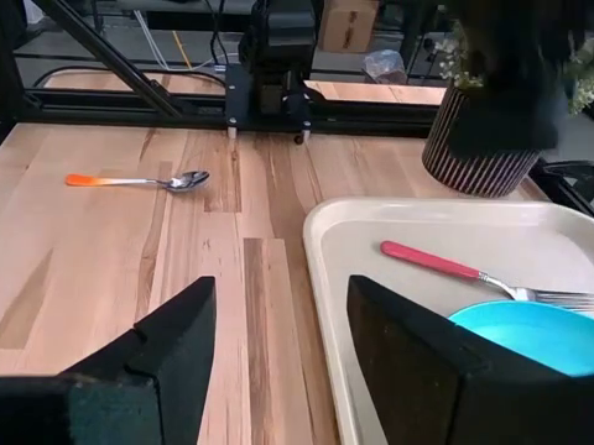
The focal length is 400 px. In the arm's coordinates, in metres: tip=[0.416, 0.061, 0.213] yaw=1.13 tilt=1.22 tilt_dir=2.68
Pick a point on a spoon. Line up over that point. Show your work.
Spoon: at (189, 179)
Spot straight below the gripper: below the picture
Gap right in the picture ~ -0.070 m
Gap up in the picture ~ 0.317 m
Picture right, in the arm's axes = (cos(yaw), sin(yaw)) = (cos(1.13), sin(1.13)) = (0.427, 0.904)
Picture up, in the arm's axes = (-sin(yaw), cos(yaw)) = (-0.904, 0.427)
Move = gap right * picture right + gap up * picture up = -0.070 * (0.427, 0.904) + 0.317 * (-0.904, 0.427) = (-0.316, 0.072) m
New position = tip + move = (0.416, 0.061) + (-0.316, 0.072) = (0.100, 0.133) m
Length of the move = sqrt((-0.316)**2 + 0.072**2) = 0.324 m
Already lined up (within 0.02 m)? 0.324 >= 0.02, so no
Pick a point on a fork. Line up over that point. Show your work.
Fork: at (402, 254)
Spot straight below the gripper: below the picture
Gap right in the picture ~ 0.159 m
Gap up in the picture ~ 0.222 m
Picture right, in the arm's axes = (cos(yaw), sin(yaw)) = (cos(1.13), sin(1.13)) = (0.427, 0.904)
Picture up, in the arm's axes = (-sin(yaw), cos(yaw)) = (-0.904, 0.427)
Move = gap right * picture right + gap up * picture up = 0.159 * (0.427, 0.904) + 0.222 * (-0.904, 0.427) = (-0.133, 0.239) m
New position = tip + move = (0.416, 0.061) + (-0.133, 0.239) = (0.283, 0.300) m
Length of the move = sqrt((-0.133)**2 + 0.239**2) = 0.274 m
Already lined up (within 0.02 m)? 0.274 >= 0.02, so no
